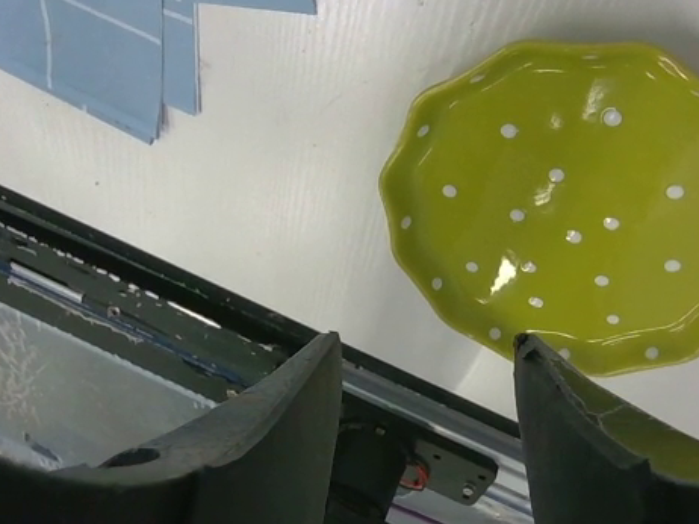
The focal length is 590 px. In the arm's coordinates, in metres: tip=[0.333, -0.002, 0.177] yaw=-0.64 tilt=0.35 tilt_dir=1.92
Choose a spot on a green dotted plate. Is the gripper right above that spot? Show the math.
Green dotted plate: pixel (593, 205)
Where the gripper would land: (530, 98)
Offset right in the image ≈ 0.037 m
Offset up in the image ≈ -0.051 m
Image right, in the arm's axes = (cos(yaw), sin(yaw)) = (cos(-0.64), sin(-0.64)) = (0.802, -0.597)
Image up, in the arm's axes = (-sin(yaw), cos(yaw)) = (0.597, 0.802)
Move = offset right * image right + offset up * image up = 0.037 * (0.802, -0.597) + (-0.051) * (0.597, 0.802) = (-0.001, -0.063) m
New position = tip + move = (0.333, -0.002) + (-0.001, -0.063) = (0.332, -0.065) m
Distance to move = sqrt((-0.001)^2 + (-0.063)^2) = 0.063 m
Lined up (within 0.02 m)? 0.063 >= 0.02, so no
